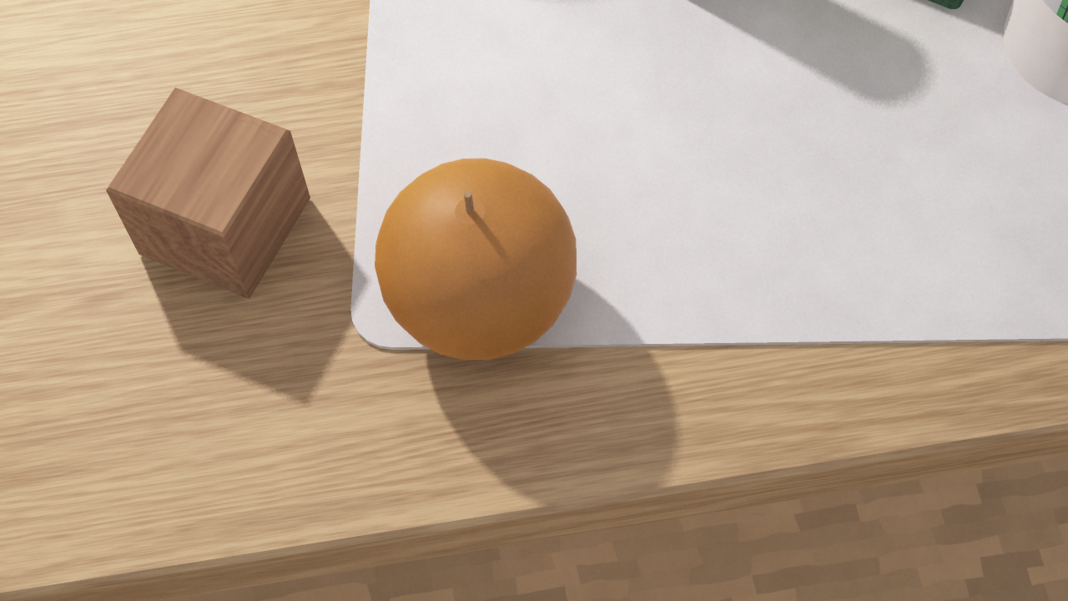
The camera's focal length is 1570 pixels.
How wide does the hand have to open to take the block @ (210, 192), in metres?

0.063 metres.

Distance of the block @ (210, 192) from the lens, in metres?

0.517 metres.

